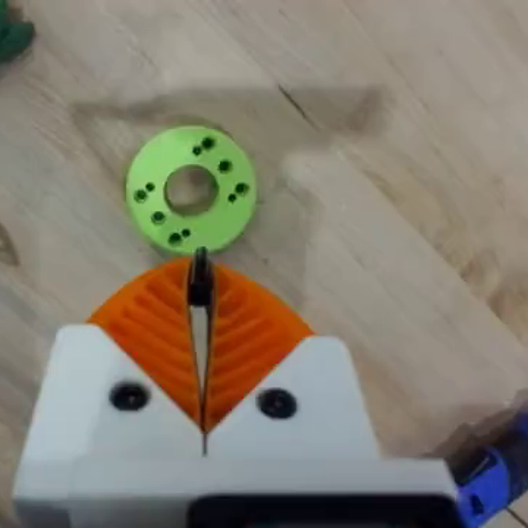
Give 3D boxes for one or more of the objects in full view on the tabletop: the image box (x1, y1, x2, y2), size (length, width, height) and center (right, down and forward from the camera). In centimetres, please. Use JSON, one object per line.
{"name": "green plastic ring", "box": [126, 126, 257, 254], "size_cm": [8.6, 8.5, 2.1], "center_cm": [-5.1, -5.2, 36.9]}

